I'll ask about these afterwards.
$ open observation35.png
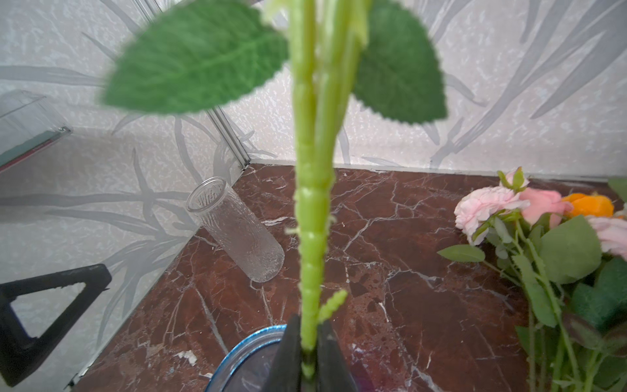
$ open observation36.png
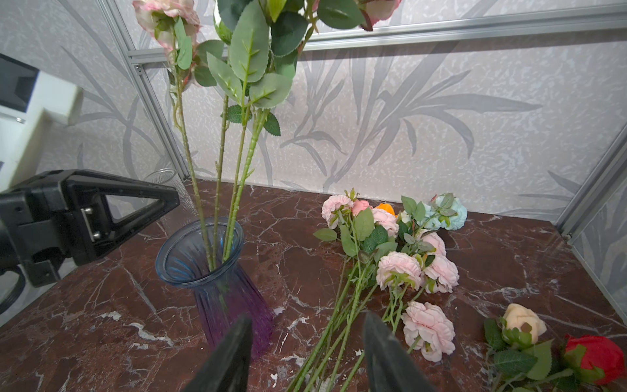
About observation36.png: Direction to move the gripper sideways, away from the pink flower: left.
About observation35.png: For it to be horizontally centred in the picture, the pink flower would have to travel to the left.
